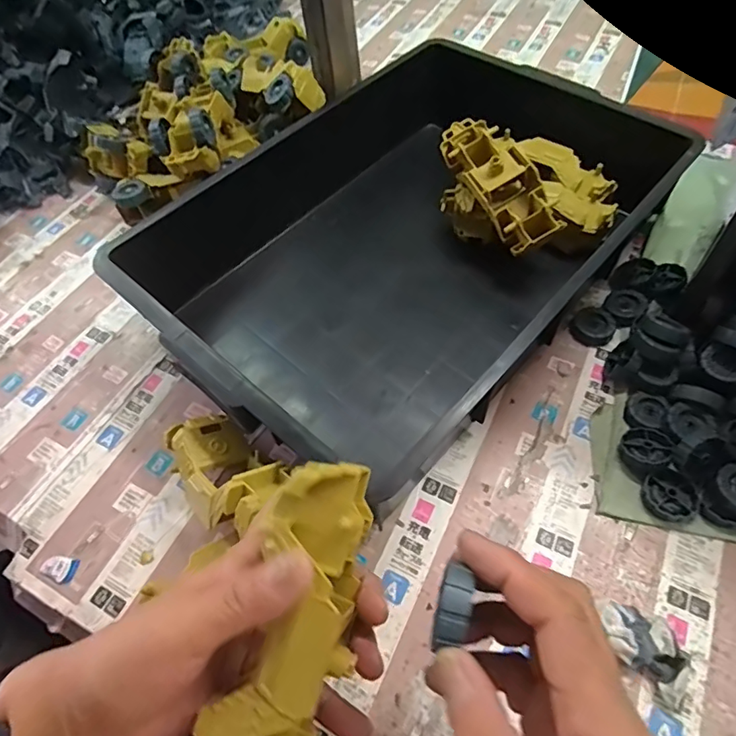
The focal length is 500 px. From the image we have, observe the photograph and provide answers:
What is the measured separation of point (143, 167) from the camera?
0.62 metres

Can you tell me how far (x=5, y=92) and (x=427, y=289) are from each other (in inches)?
25.86

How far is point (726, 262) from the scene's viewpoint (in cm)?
40.1

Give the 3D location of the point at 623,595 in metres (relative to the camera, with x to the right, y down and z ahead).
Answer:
(0.184, 0.164, 0.363)

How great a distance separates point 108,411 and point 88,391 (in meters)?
0.04

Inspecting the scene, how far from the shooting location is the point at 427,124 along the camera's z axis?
2.215 ft

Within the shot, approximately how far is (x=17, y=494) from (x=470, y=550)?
0.41 m

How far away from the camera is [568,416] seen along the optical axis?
0.44 meters

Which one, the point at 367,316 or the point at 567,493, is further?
the point at 367,316

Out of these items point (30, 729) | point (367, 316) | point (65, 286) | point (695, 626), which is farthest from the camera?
point (65, 286)

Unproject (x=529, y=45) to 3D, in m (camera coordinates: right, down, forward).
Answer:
(0.258, -0.514, 0.804)

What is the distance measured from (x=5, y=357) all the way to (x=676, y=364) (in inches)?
25.83

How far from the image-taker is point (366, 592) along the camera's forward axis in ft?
0.86

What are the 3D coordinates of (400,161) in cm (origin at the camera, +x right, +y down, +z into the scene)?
(4.2, -26.9, 65.6)

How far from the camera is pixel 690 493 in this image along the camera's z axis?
39.3cm

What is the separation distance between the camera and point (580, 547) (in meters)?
0.39

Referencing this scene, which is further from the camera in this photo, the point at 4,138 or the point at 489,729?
the point at 4,138

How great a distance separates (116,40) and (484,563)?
1010 mm

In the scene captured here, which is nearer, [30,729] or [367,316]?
[30,729]

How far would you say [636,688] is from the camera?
33.2cm

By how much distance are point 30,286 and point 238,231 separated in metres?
0.26

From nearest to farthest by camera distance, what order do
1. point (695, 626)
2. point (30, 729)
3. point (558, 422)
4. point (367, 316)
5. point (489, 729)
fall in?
point (489, 729) → point (30, 729) → point (695, 626) → point (558, 422) → point (367, 316)

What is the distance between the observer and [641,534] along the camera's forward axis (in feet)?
1.27
